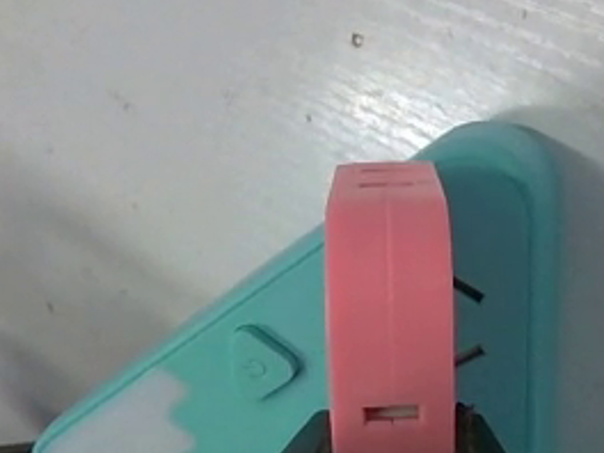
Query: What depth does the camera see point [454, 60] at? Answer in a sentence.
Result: The range from the camera to point [454, 60] is 191 millimeters.
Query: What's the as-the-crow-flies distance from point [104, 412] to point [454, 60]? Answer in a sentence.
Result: Point [104, 412] and point [454, 60] sit about 107 millimeters from each other.
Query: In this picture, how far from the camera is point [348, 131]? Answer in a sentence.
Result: Point [348, 131] sits 211 millimeters from the camera.
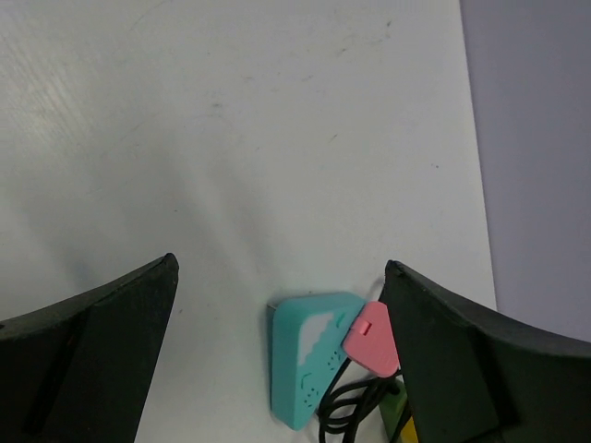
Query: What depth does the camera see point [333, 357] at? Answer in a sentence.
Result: The range from the camera to point [333, 357] is 365 millimeters.
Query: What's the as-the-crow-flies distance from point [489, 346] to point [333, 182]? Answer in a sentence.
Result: Point [489, 346] and point [333, 182] sit about 315 millimeters from each other.
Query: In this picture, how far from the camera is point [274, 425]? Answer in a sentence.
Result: Point [274, 425] sits 369 millimeters from the camera.
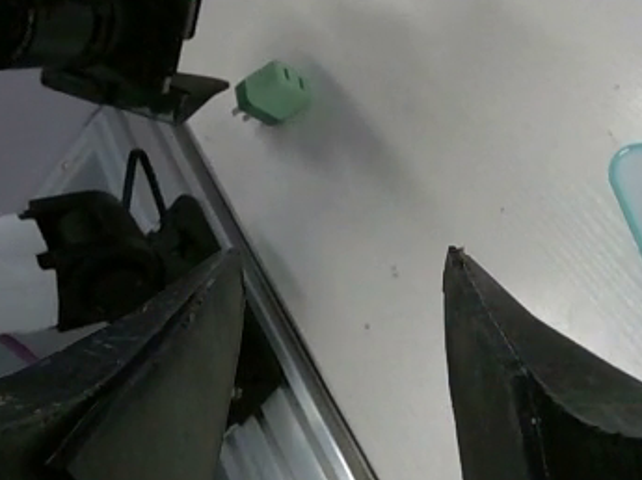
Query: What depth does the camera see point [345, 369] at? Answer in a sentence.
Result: The range from the camera to point [345, 369] is 494 millimeters.
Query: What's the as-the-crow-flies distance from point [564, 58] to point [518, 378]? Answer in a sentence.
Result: Point [564, 58] and point [518, 378] sit about 400 millimeters from each other.
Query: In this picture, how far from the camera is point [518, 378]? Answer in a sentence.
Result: Point [518, 378] sits 83 millimeters from the camera.
